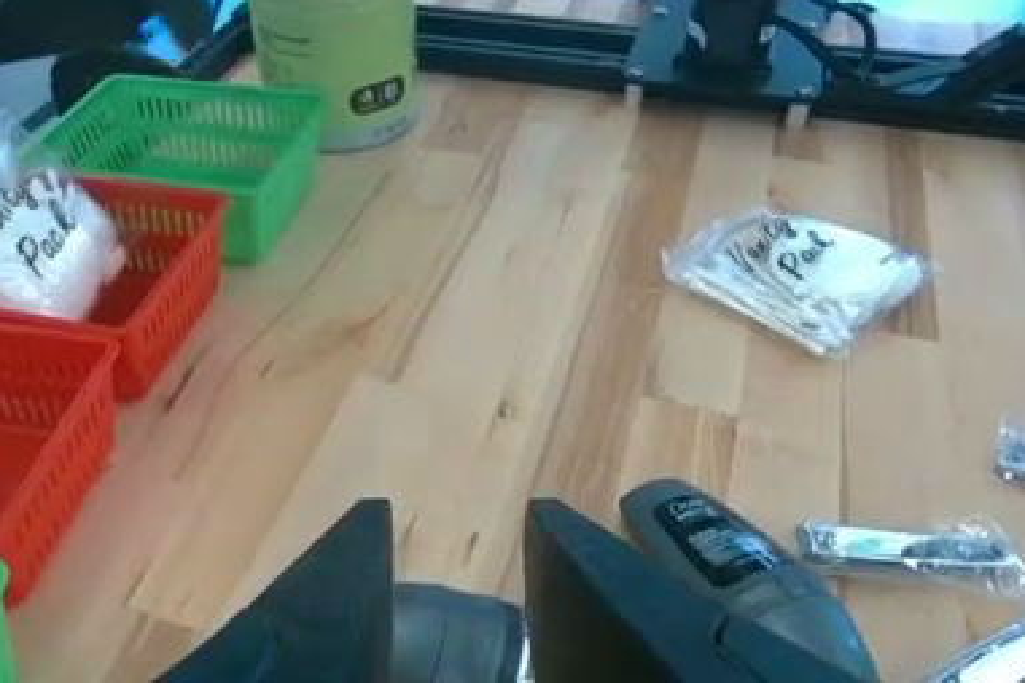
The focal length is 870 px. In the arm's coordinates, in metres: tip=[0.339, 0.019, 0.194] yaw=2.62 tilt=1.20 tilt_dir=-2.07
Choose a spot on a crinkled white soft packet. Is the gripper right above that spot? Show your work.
Crinkled white soft packet: at (4, 232)
Going straight down, the gripper lands: below the image
Error right in the image ≈ -0.202 m
Error up in the image ≈ 0.288 m
Image right, in the arm's axes = (cos(yaw), sin(yaw)) = (cos(2.62), sin(2.62)) = (-0.867, 0.498)
Image up, in the arm's axes = (-sin(yaw), cos(yaw)) = (-0.498, -0.867)
Move = error right * image right + error up * image up = -0.202 * (-0.867, 0.498) + 0.288 * (-0.498, -0.867) = (0.032, -0.350) m
Goal = tip + move = (0.339, 0.019) + (0.032, -0.350) = (0.371, -0.331) m
Length of the move = sqrt(0.032^2 + (-0.350)^2) = 0.351 m
Lined up (within 0.02 m)? 0.351 >= 0.02, so no
